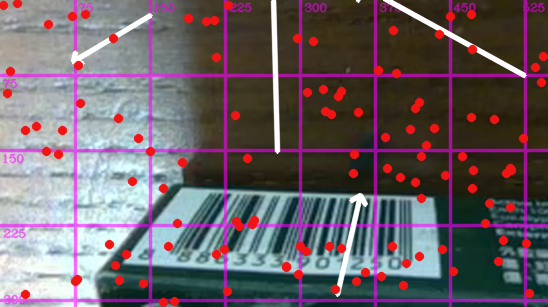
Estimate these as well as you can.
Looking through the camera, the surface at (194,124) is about 0.085 metres away.
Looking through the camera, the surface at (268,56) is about 0.080 metres away.
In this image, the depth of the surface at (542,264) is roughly 0.062 metres.
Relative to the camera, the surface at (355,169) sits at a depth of 0.083 metres.
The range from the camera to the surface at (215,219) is 0.075 metres.
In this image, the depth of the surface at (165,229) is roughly 0.073 metres.
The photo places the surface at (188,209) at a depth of 0.078 metres.
